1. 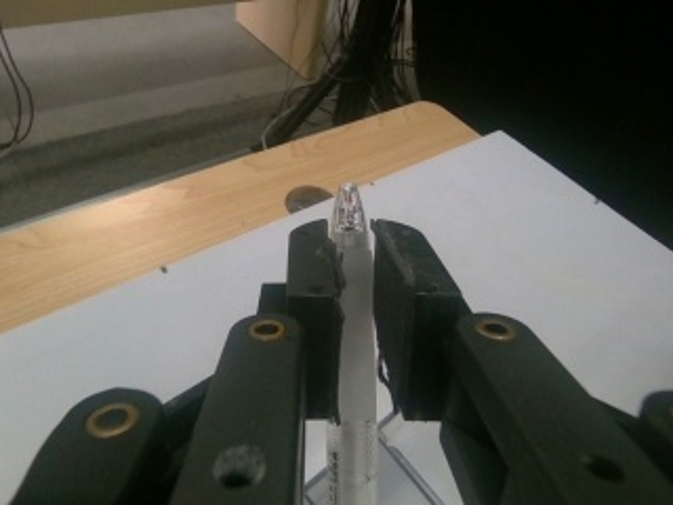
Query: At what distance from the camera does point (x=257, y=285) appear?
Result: Approximately 0.322 m
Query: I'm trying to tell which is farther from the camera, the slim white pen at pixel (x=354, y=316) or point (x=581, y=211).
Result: Point (x=581, y=211)
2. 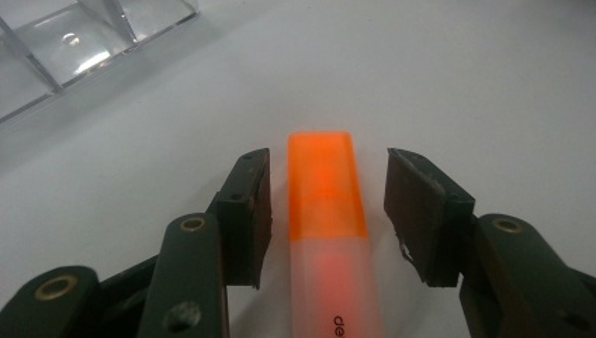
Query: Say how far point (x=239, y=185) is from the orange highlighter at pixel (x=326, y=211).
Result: Approximately 0.032 m
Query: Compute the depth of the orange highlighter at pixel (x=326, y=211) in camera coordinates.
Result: Approximately 0.096 m
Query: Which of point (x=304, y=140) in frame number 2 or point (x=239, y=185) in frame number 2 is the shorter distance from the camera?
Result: Point (x=239, y=185) in frame number 2
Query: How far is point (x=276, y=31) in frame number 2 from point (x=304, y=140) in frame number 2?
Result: Approximately 0.087 m
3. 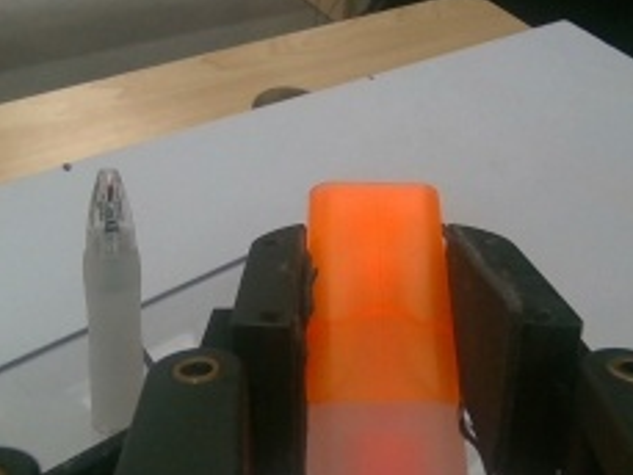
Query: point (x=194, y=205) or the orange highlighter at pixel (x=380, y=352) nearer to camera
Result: The orange highlighter at pixel (x=380, y=352)
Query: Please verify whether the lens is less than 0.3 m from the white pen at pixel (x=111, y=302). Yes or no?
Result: Yes
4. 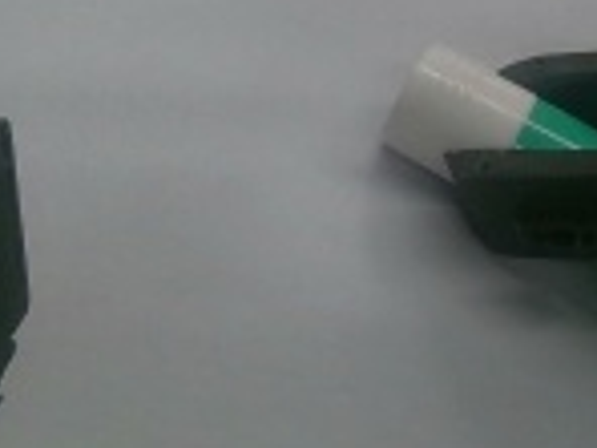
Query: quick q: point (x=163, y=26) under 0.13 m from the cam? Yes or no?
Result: No
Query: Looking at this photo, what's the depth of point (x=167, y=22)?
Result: Approximately 0.213 m
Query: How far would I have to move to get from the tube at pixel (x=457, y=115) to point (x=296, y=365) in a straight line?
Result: Approximately 0.062 m
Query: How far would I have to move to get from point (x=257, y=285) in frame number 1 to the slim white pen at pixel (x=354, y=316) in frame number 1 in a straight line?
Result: Approximately 0.229 m
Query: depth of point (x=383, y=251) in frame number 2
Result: Approximately 0.107 m
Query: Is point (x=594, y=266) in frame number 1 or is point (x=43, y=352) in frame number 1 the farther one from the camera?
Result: Point (x=594, y=266) in frame number 1
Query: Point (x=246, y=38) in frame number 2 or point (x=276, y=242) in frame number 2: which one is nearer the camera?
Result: Point (x=276, y=242) in frame number 2
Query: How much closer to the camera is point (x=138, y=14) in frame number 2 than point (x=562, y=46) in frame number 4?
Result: 0.082 m
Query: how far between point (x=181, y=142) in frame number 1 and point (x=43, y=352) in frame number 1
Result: Approximately 1.334 m
